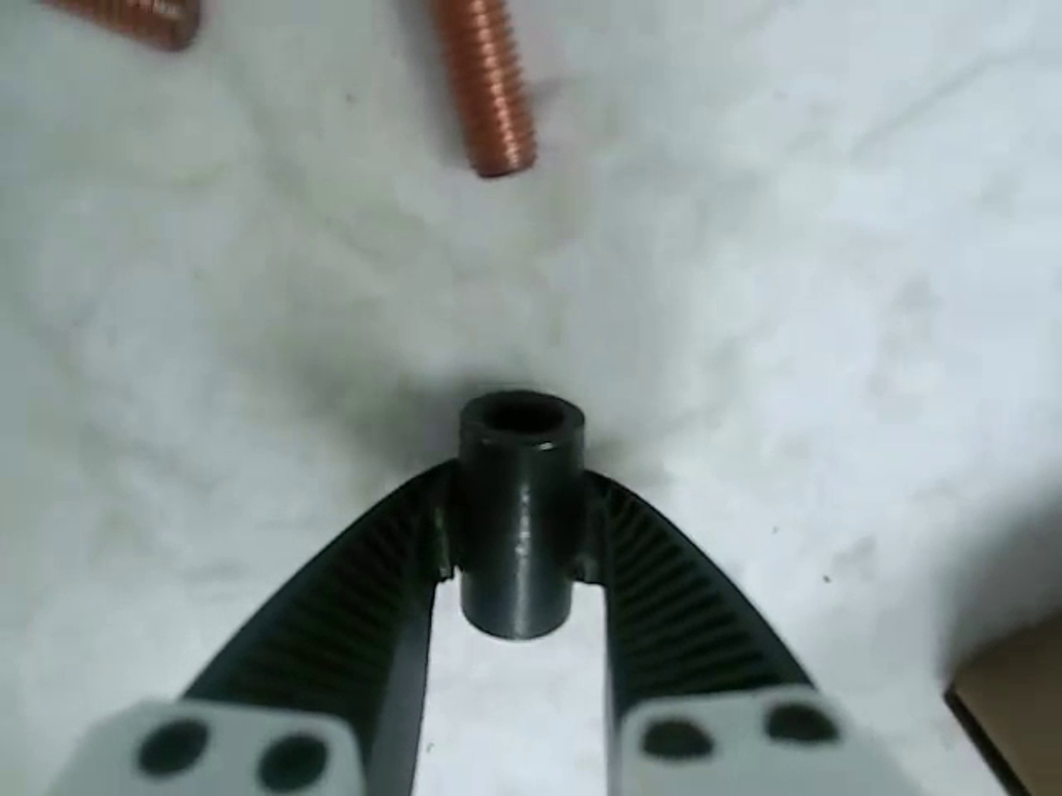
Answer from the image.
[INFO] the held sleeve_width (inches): 1
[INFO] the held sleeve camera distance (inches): 4
